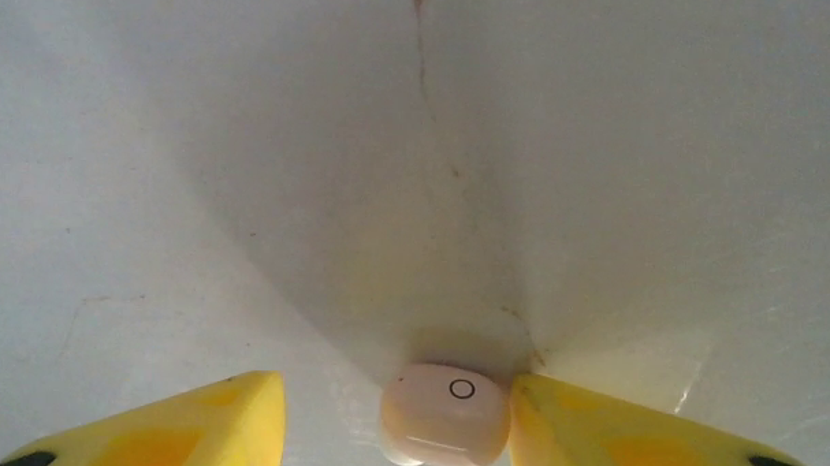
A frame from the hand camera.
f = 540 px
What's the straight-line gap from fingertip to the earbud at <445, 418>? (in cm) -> 1.2
